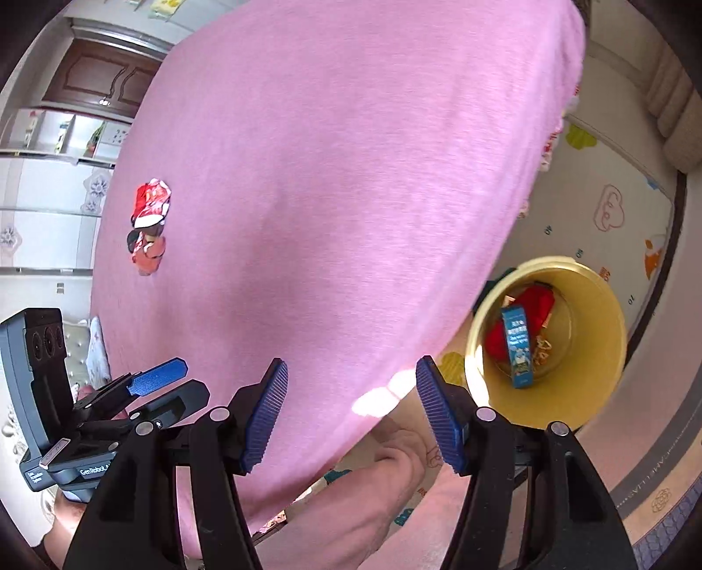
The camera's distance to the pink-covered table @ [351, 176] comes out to 7.7 inches.
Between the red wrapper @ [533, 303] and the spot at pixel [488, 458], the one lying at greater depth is the red wrapper @ [533, 303].
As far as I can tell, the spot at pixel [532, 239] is 21.4 inches from the camera.
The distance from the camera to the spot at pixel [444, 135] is 6.5 inches.
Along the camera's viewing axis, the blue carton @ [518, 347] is 19.2 inches out.
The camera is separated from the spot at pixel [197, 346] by 13.2 inches.
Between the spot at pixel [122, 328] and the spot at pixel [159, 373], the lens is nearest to the spot at pixel [159, 373].
